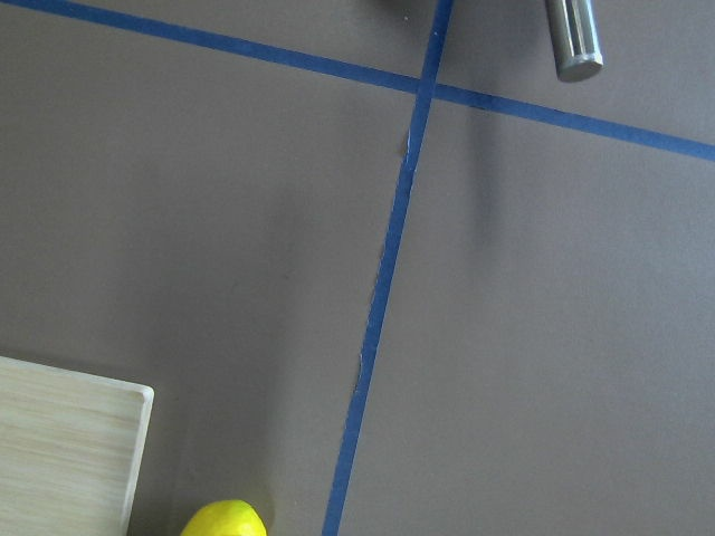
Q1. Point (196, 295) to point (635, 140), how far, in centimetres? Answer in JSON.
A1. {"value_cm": 30.6}

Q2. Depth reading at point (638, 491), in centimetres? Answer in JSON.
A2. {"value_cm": 34.1}

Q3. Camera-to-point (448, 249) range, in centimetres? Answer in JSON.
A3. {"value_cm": 33.8}

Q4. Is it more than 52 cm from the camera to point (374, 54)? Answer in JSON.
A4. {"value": false}

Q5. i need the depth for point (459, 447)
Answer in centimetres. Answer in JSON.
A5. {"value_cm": 33.7}

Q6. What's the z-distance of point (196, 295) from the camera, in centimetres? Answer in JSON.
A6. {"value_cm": 33.2}

